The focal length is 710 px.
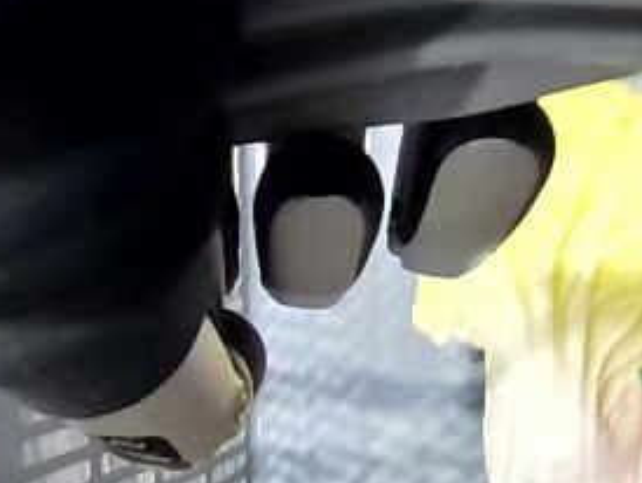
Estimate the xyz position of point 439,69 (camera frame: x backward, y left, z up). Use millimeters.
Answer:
(-84, -13, 19)

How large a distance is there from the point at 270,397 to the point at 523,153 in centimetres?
30.6

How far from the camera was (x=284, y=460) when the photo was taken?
389 mm

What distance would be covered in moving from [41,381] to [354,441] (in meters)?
0.317

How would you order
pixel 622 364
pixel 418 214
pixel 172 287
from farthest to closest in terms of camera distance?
1. pixel 622 364
2. pixel 418 214
3. pixel 172 287

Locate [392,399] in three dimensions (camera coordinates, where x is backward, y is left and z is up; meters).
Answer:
(-0.372, -0.035, -0.081)

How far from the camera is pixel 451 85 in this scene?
0.088m

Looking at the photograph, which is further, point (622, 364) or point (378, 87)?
point (622, 364)

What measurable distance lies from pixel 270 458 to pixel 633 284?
0.206 metres

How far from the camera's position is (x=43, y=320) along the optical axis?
0.217 feet

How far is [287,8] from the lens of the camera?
6.9cm

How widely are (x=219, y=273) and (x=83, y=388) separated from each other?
0.022m

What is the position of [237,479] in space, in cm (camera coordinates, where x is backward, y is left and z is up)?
(-37.8, 4.5, -12.9)

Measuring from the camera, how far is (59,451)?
263 millimetres

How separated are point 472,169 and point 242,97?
0.139 feet

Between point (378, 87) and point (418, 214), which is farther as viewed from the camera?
point (418, 214)

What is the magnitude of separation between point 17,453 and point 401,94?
0.218 meters

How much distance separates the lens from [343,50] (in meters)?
0.077

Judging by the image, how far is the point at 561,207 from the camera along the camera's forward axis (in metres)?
0.289

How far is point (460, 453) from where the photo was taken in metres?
0.360

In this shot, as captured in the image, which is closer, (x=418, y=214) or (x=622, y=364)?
(x=418, y=214)

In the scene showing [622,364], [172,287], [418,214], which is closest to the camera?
[172,287]

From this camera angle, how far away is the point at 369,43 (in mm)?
76
